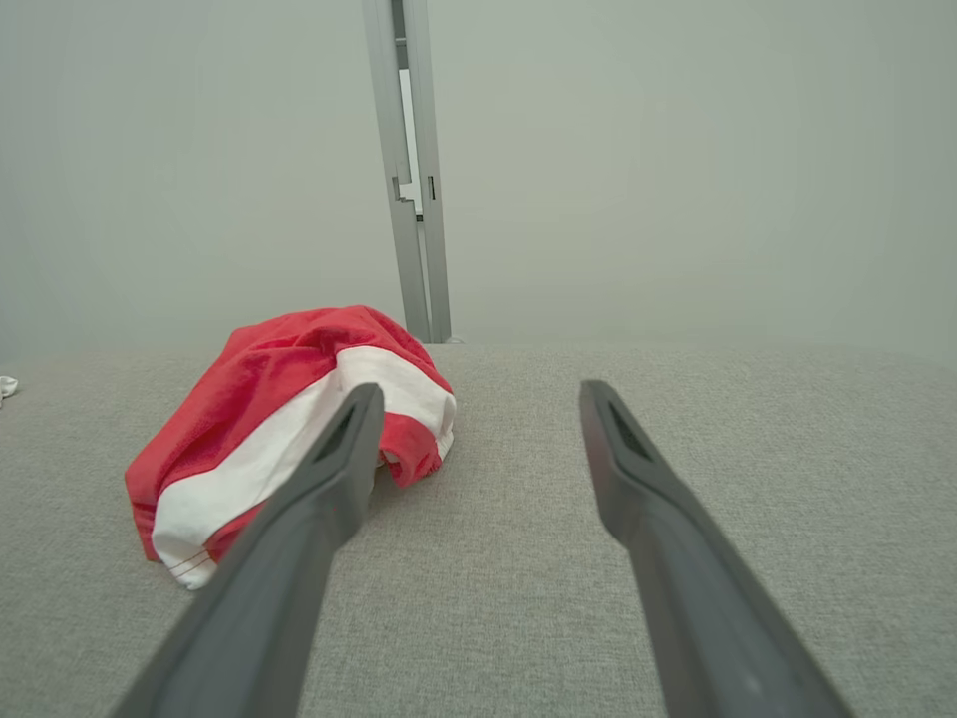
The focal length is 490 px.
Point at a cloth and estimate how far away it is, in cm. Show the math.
Position in the image: (230, 445)
Edge pixels: (131, 501), (427, 356)
Span in pixels = √((427 - 131)² + (501 - 356)²) = 330 px
Actual span ≈ 17.6 cm
Depth = focal length × actual span / span in pixels = 490 × 17.6 / 330 = 26.1 cm
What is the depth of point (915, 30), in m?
0.567
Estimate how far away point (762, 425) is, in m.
0.346
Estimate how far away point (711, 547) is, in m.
0.068
